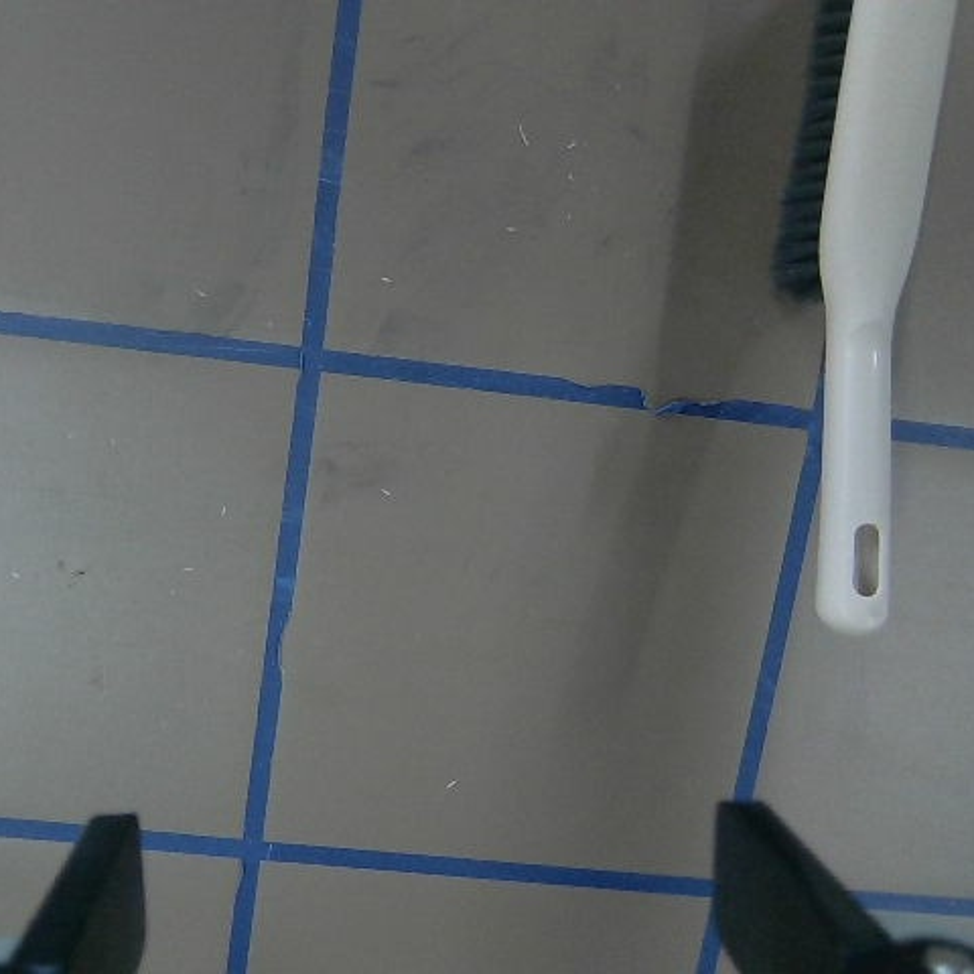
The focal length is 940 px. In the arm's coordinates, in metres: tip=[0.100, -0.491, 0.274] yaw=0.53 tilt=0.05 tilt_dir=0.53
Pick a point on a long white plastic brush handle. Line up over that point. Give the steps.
Long white plastic brush handle: pixel (899, 39)
Where the gripper would land: (349, 553)
Offset right in the image ~ 0.208 m
Offset up in the image ~ 0.201 m
Image right, in the arm's axes = (cos(yaw), sin(yaw)) = (cos(0.53), sin(0.53)) = (0.863, 0.506)
Image up, in the arm's axes = (-sin(yaw), cos(yaw)) = (-0.506, 0.863)
Move = offset right * image right + offset up * image up = 0.208 * (0.863, 0.506) + 0.201 * (-0.506, 0.863) = (0.078, 0.279) m
Target = tip + move = (0.100, -0.491) + (0.078, 0.279) = (0.178, -0.212) m
Distance to move = sqrt(0.078**2 + 0.279**2) = 0.290 m
Lined up already (within 0.02 m)? 0.290 >= 0.02, so no
